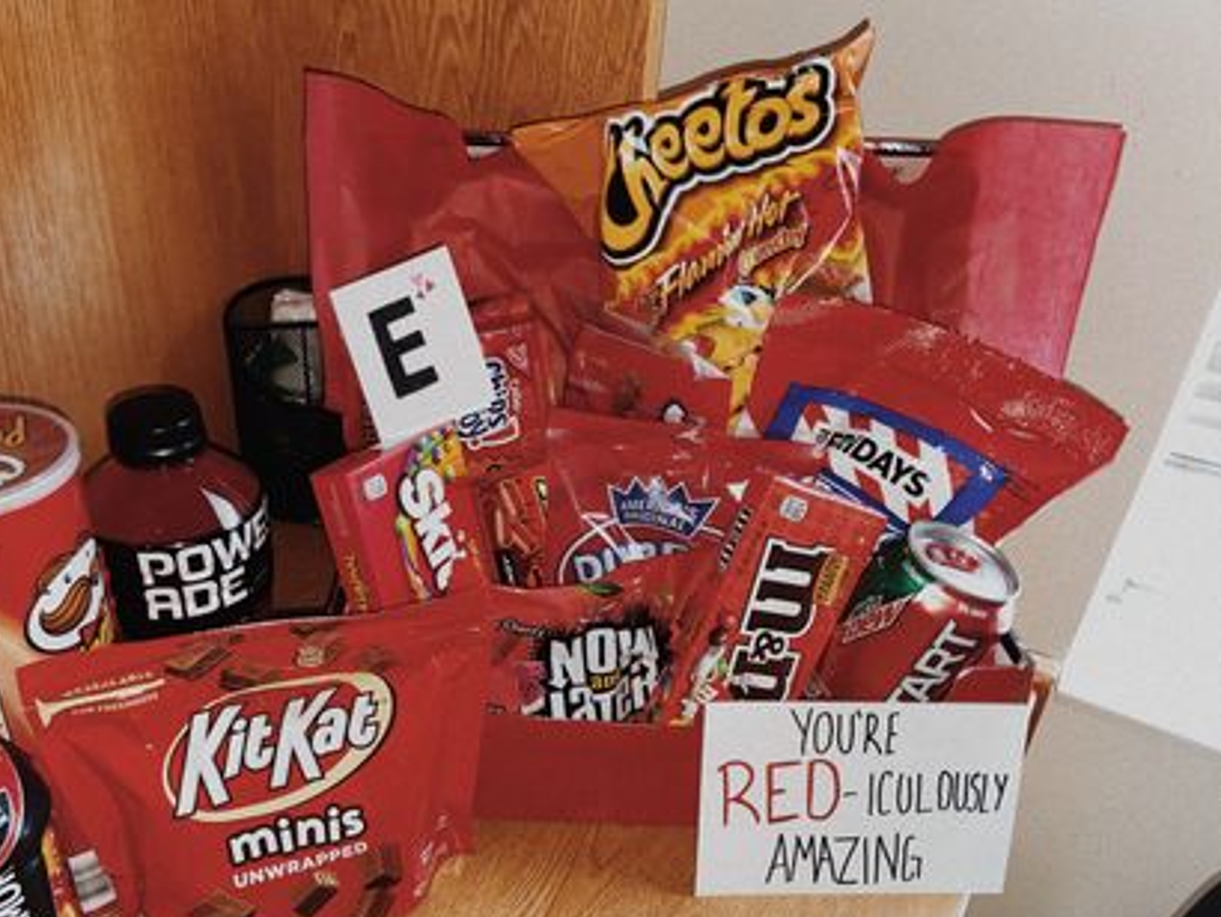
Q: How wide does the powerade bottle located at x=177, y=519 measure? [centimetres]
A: Roughly 7.1 centimetres.
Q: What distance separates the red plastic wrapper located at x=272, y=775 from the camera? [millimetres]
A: The red plastic wrapper located at x=272, y=775 sits about 737 millimetres away.
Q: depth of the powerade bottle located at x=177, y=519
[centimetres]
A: Around 79.0 centimetres.
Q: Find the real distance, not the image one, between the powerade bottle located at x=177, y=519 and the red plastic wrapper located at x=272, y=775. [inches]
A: Somewhere around 4.8 inches.
